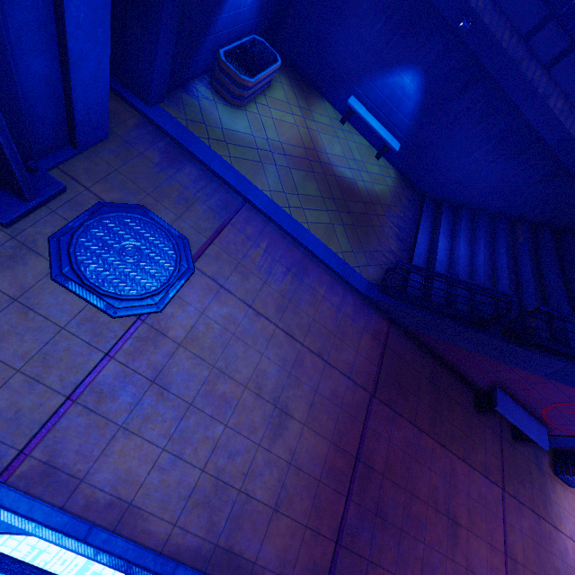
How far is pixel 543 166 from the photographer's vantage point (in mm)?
9445

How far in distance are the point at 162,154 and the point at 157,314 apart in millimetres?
3588

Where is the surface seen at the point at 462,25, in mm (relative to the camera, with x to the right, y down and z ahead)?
(4307, -6455, 7086)

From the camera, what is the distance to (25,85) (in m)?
3.76

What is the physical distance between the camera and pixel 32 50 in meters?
3.55

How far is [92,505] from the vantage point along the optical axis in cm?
368

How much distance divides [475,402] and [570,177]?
312 inches

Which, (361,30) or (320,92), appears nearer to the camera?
(361,30)

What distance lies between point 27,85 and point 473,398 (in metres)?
11.9

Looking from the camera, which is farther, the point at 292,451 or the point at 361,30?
the point at 361,30

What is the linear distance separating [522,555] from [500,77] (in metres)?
12.8

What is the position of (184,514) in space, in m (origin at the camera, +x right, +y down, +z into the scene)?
(-1.47, 3.25, 4.12)

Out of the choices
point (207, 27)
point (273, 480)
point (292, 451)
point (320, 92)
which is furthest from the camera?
point (320, 92)

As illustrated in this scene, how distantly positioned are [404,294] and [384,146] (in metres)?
6.33

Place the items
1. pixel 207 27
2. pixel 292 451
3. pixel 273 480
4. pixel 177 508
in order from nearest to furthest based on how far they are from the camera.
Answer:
1. pixel 177 508
2. pixel 273 480
3. pixel 292 451
4. pixel 207 27

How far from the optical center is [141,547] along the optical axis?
12.4ft

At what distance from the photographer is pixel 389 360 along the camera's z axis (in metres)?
7.39

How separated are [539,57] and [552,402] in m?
9.40

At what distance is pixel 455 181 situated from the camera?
10.8 m

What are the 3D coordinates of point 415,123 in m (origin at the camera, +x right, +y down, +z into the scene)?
(4.44, -5.68, 9.96)

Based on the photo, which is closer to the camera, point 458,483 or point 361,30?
point 458,483

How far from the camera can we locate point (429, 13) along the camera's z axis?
7.96 m

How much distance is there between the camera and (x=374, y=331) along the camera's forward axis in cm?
749
